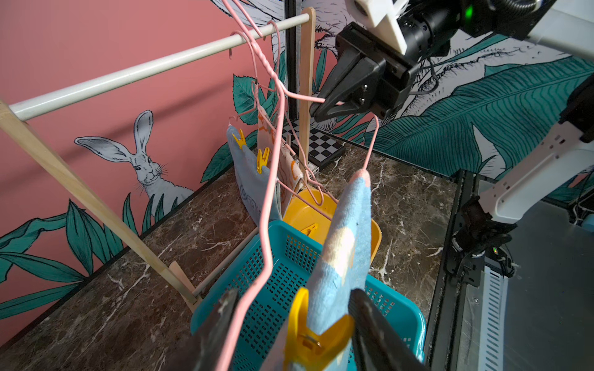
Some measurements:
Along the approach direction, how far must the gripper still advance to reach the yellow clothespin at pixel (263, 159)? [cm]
roughly 35.4 cm
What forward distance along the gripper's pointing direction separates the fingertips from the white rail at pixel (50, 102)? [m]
roughly 0.139 m
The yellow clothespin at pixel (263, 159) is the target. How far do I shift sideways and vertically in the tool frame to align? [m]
0.061 m to the left / 0.075 m down
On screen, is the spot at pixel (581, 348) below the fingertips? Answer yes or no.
yes
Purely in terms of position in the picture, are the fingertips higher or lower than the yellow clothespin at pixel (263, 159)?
lower
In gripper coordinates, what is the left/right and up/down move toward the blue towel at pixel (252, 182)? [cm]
9.5 cm to the left / 14.5 cm down
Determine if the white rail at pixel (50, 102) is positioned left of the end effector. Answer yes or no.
yes
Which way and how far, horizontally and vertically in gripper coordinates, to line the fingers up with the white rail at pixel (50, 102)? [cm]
22.3 cm to the left / 6.1 cm up
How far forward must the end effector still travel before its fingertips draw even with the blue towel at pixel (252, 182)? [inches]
roughly 15.3 in
